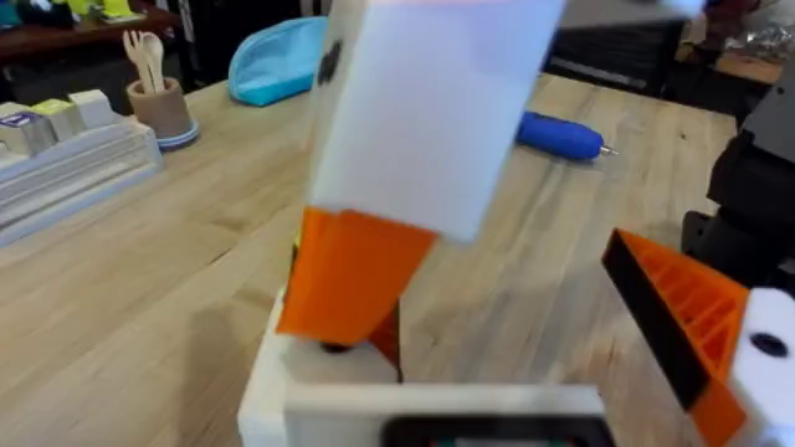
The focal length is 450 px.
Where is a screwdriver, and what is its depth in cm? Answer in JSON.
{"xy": [562, 137], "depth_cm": 59.0}
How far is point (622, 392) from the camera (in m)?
0.331
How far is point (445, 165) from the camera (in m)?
0.090
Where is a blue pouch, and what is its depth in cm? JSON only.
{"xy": [277, 56], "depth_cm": 68.1}
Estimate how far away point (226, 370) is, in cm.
32.2
